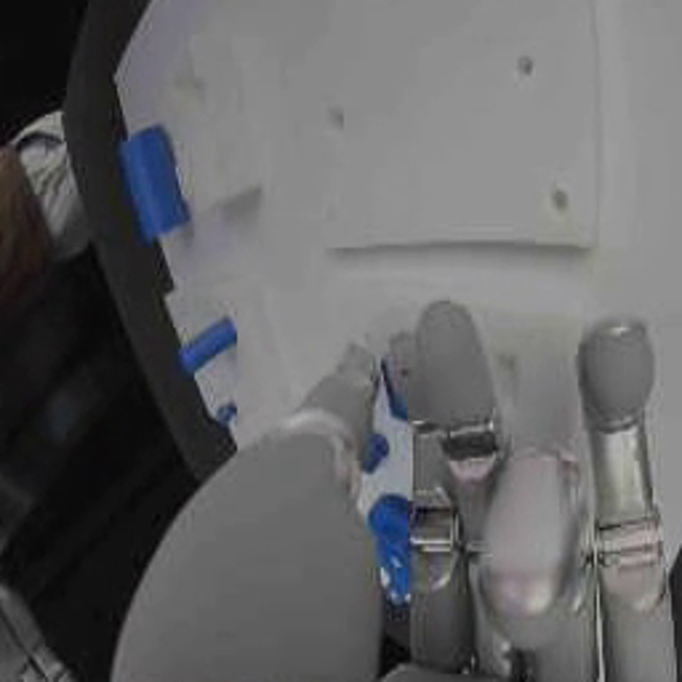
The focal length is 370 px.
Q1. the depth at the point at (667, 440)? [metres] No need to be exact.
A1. Somewhere near 0.09 meters.

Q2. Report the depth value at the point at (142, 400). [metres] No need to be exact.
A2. Roughly 1.18 meters from the viewpoint.

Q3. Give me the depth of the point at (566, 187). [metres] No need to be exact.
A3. Depth: 0.08 meters.

